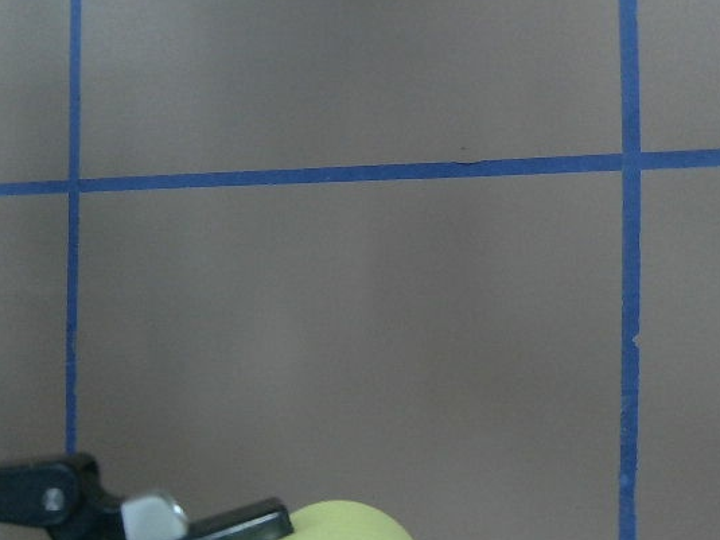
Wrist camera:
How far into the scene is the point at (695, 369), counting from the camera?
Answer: I'd say 34.3 centimeters.
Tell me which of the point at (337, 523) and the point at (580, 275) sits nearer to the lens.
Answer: The point at (337, 523) sits closer.
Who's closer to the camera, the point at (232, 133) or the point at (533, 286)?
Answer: That's the point at (533, 286).
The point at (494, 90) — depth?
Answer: Looks like 38.0 centimeters.
